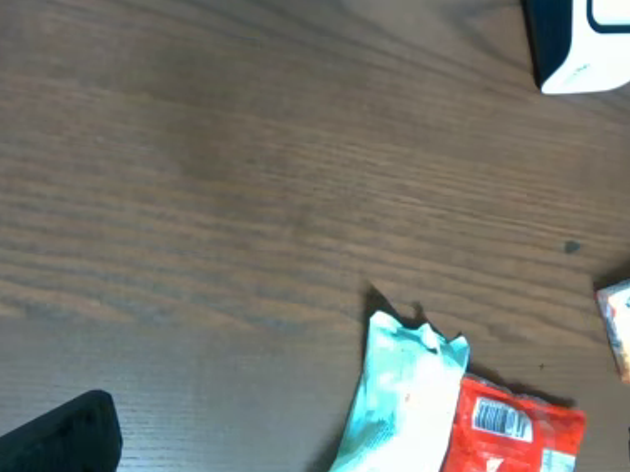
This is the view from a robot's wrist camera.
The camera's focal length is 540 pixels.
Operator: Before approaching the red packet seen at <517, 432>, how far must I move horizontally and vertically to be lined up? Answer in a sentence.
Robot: It needs 9.9 centimetres to the right and 21.1 centimetres down.
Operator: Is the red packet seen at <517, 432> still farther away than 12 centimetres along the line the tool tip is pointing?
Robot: yes
